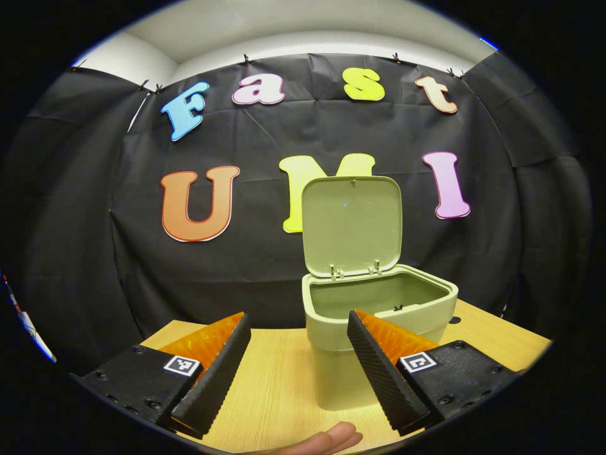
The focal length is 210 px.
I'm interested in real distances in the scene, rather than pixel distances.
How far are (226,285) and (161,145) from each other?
0.683 metres

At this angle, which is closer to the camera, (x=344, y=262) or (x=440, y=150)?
(x=344, y=262)

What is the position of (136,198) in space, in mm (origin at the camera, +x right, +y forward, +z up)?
(-633, 570, 130)

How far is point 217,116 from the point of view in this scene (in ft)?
2.133

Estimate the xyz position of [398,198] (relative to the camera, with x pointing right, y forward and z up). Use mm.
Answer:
(171, 333, 60)

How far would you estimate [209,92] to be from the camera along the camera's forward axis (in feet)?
2.116

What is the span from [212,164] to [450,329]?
0.976 metres

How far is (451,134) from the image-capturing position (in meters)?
0.593

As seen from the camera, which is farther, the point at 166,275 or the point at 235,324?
the point at 166,275

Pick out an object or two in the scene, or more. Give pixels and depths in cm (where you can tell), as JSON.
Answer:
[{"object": "olive-green bin", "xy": [341, 354], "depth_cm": 15.8}, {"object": "wooden table", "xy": [278, 392]}]

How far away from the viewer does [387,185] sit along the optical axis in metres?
0.331

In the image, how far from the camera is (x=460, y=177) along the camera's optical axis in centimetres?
58.8

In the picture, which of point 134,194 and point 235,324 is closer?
point 235,324

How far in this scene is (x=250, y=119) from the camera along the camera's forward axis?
66.8cm

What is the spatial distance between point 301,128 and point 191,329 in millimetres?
888

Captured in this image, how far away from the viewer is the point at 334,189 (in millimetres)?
330

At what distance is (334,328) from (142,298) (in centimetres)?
78.5

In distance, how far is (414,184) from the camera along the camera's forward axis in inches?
26.18
